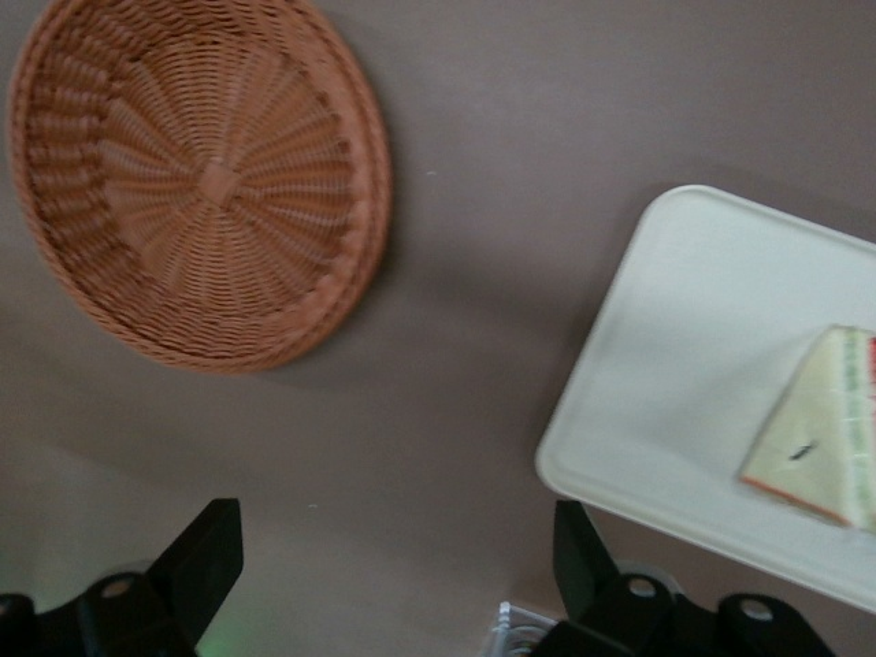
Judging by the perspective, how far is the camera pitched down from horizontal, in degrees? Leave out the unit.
71
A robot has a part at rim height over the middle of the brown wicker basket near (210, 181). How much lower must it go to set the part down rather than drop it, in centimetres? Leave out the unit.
4.3
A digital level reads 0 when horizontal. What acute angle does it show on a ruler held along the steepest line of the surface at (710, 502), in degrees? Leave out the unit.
1
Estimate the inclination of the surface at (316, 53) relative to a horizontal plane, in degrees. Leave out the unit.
55
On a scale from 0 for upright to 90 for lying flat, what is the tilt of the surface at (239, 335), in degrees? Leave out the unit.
35
